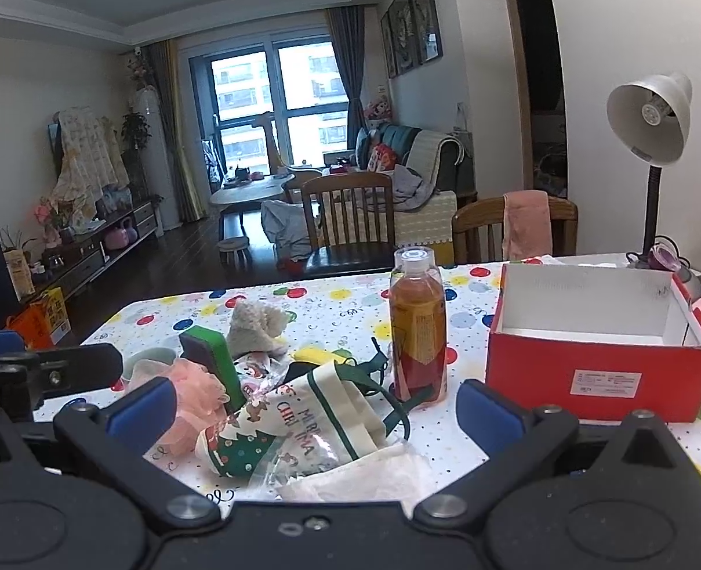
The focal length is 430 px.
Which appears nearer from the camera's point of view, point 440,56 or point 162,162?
point 440,56

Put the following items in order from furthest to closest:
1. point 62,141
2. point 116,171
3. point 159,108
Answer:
point 159,108
point 116,171
point 62,141

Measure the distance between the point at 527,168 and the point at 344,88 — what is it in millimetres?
3147

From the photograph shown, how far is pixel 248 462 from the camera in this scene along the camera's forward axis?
0.402m

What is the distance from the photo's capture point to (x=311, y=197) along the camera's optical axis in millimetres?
2111

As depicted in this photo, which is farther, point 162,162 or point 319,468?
point 162,162

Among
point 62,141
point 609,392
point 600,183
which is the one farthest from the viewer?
point 62,141

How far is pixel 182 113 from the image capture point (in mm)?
4601

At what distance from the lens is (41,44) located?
264.8 cm

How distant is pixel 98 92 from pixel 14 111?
1.421m

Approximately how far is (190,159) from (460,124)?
3.607m

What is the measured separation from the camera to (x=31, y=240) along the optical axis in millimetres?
2634

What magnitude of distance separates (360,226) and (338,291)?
1.365m

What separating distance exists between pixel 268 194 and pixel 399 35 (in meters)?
1.837

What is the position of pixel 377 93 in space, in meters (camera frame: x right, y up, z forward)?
(0.332, 2.211, 4.658)

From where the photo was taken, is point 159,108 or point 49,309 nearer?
point 49,309

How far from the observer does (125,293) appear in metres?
3.083

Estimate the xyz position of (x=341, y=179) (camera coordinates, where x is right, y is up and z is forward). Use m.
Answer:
(-0.040, 0.516, 2.071)

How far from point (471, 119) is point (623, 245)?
137.6 centimetres

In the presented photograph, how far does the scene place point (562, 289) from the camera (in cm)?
58.5

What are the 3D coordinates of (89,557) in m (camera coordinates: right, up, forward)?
(-0.032, -0.034, 0.038)

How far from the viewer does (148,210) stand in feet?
14.068

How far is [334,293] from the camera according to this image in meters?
0.841
